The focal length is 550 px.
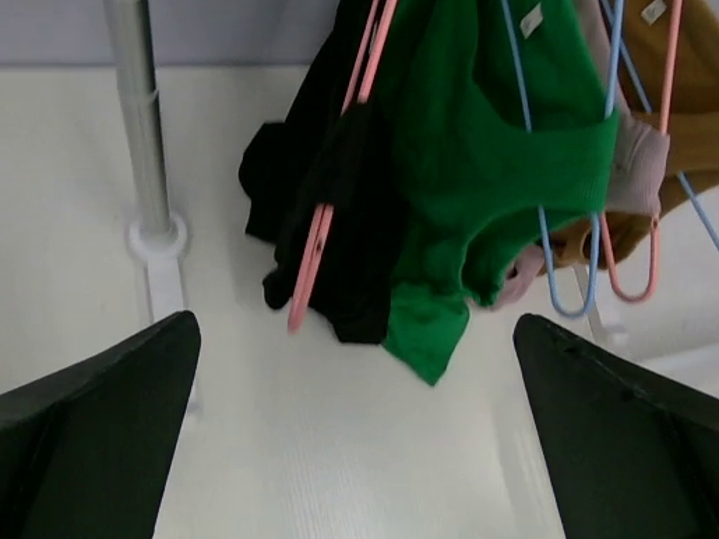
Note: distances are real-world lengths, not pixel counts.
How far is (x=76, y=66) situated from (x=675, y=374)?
0.72 metres

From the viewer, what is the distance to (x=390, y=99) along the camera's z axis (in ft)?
1.79

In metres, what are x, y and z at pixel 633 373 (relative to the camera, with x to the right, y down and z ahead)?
(0.049, 0.018, 0.096)

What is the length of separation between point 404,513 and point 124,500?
0.48 metres

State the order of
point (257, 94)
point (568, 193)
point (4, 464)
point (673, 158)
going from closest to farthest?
1. point (4, 464)
2. point (568, 193)
3. point (673, 158)
4. point (257, 94)

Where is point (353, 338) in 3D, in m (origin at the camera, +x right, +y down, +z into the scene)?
(-0.005, 0.070, 0.559)

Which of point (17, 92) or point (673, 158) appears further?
point (17, 92)

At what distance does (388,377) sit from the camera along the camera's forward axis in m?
0.57

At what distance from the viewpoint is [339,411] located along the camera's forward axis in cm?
55.2

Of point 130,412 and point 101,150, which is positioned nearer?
point 130,412

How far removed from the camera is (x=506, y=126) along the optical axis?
35.5 cm

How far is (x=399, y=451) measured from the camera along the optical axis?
0.55 m

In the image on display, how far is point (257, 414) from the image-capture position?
53.1cm

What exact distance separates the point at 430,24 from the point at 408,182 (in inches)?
5.65

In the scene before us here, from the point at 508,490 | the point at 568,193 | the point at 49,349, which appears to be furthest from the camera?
the point at 508,490

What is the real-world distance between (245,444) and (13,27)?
46.7cm

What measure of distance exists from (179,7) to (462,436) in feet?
1.75

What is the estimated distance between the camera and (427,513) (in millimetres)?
542

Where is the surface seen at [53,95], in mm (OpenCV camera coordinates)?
(-329, -187, 579)

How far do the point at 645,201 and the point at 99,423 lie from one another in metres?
0.30

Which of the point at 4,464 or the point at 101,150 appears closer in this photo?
the point at 4,464

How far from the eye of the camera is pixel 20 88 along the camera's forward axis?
573 millimetres

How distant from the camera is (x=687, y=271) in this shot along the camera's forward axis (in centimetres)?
72.5
